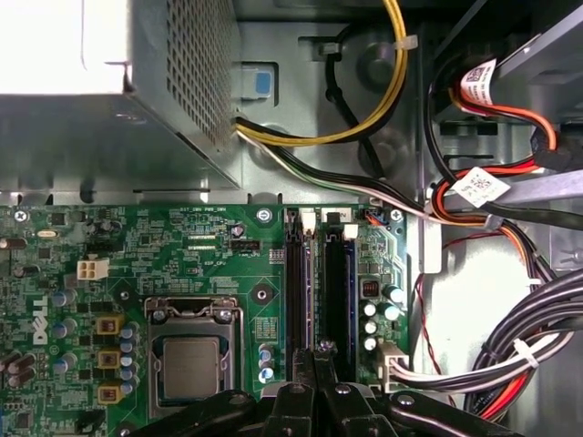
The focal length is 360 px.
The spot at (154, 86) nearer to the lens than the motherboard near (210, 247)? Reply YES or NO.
YES.

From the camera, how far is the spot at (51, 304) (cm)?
19.6

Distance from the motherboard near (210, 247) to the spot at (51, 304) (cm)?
9.3

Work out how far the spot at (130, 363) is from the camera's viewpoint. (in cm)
18.8

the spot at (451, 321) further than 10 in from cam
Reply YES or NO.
NO.

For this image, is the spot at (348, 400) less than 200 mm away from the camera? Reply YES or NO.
YES.

